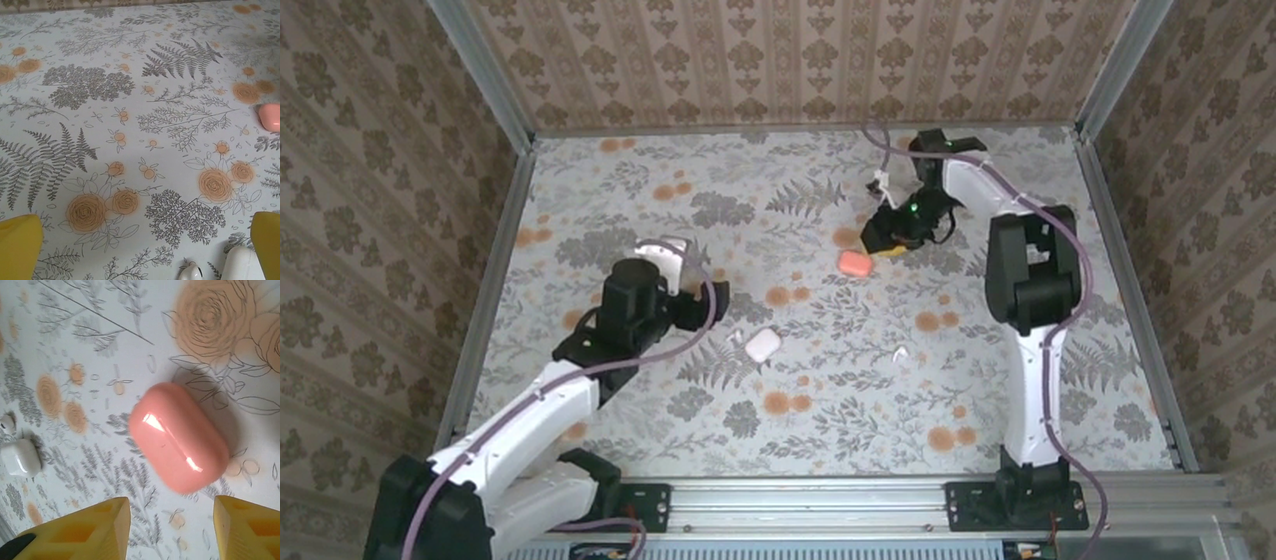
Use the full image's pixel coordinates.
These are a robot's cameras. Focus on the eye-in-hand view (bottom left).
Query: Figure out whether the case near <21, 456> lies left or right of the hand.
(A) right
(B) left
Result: (B) left
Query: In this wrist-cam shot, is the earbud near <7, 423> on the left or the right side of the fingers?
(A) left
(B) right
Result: (A) left
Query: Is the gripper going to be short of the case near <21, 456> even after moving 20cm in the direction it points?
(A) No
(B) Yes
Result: (A) No
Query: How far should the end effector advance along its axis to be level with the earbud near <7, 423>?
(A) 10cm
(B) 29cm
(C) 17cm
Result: (C) 17cm
